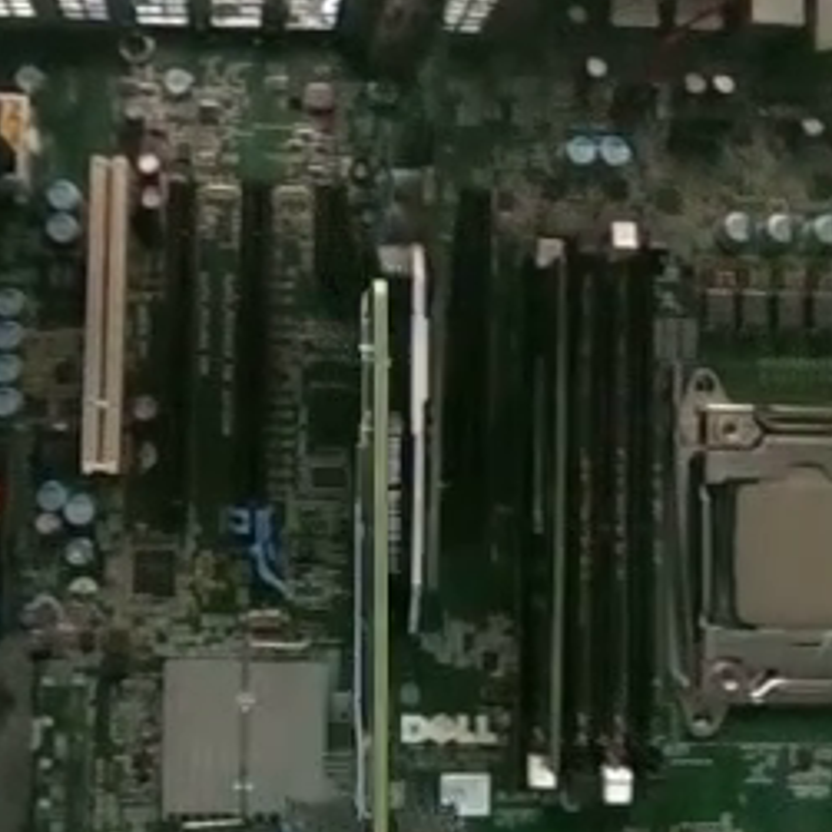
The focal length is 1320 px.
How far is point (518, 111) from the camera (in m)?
0.38
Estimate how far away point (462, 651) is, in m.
0.37
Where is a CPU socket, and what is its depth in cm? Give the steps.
Pixel: (800, 608)
Opposite edges: (798, 409), (798, 704)
Span in the image = 704 - 409 = 295 px
Actual span ≈ 8.3 cm
Depth = focal length · actual span / span in the image = 1320 · 8.3 / 295 = 37.1 cm
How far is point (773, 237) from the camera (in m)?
0.37
